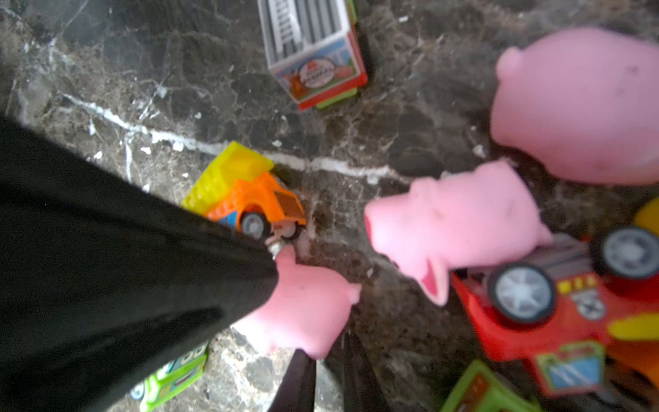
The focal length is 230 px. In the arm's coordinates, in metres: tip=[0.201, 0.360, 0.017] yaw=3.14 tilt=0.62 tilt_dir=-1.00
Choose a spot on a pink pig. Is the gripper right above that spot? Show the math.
Pink pig: pixel (463, 220)
Going straight down, the gripper lands at: (332, 336)
Offset right in the picture: about 0.047 m
Offset up in the picture: about 0.046 m
Picture right, in the arm's axes = (cos(yaw), sin(yaw)) = (cos(3.14), sin(3.14)) = (-1.000, 0.002)
Picture up, in the arm's axes = (-sin(yaw), cos(yaw)) = (-0.002, -1.000)
Move = offset right * picture right + offset up * picture up = 0.047 * (-1.000, 0.002) + 0.046 * (-0.002, -1.000) = (-0.047, -0.046) m
Goal = tip + move = (0.201, 0.360) + (-0.047, -0.046) = (0.154, 0.314) m
Length of the move = sqrt((-0.047)^2 + (-0.046)^2) = 0.066 m
Lined up (within 0.02 m)? 0.066 >= 0.02, so no
